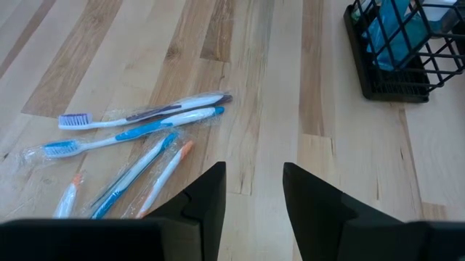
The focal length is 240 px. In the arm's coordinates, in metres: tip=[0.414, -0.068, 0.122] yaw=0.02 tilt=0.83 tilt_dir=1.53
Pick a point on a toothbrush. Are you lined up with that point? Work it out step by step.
Toothbrush: pixel (68, 148)
Going straight down, the gripper lands at: (234, 212)
Gap right in the picture ≈ -0.165 m
Gap up in the picture ≈ 0.056 m
Picture right, in the arm's axes = (cos(yaw), sin(yaw)) = (cos(0.02), sin(0.02)) = (1.000, 0.020)
Picture up, in the arm's axes = (-sin(yaw), cos(yaw)) = (-0.020, 1.000)
Move = gap right × picture right + gap up × picture up = -0.165 × (1.000, 0.020) + 0.056 × (-0.020, 1.000) = (-0.166, 0.053) m
Target = tip + move = (0.414, -0.068) + (-0.166, 0.053) = (0.248, -0.015) m
Distance to move = √((-0.166)² + 0.053²) = 0.174 m
Lined up (within 0.02 m)? 0.174 ≥ 0.02, so no
